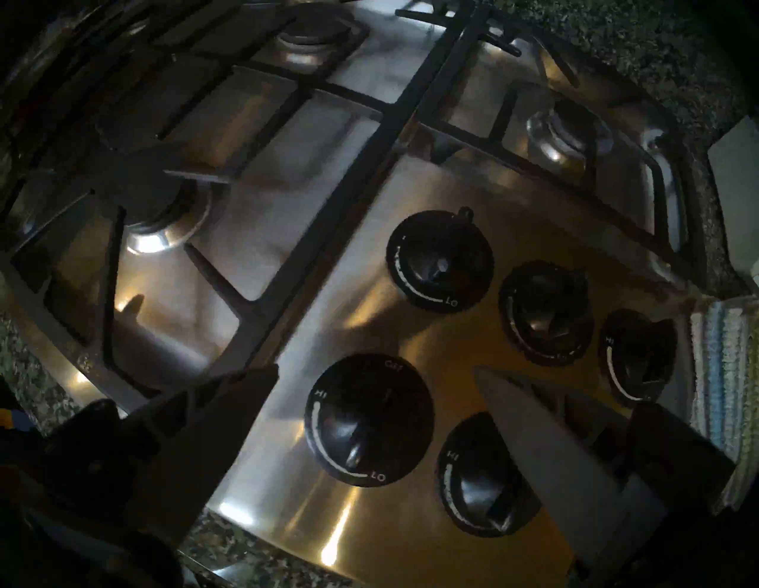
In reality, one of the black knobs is 6.8 centimeters wide.
